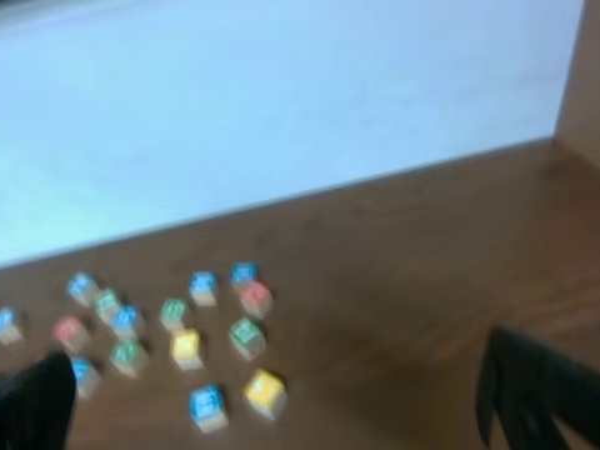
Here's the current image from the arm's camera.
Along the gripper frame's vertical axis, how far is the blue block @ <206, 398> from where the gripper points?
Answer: down by 28.0 cm
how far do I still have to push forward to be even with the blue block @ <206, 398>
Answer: about 24.5 cm
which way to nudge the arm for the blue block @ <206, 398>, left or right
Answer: left
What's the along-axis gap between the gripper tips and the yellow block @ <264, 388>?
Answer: about 24.9 cm
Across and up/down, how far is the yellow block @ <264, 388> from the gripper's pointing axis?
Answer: left by 0.2 cm, then down by 26.9 cm
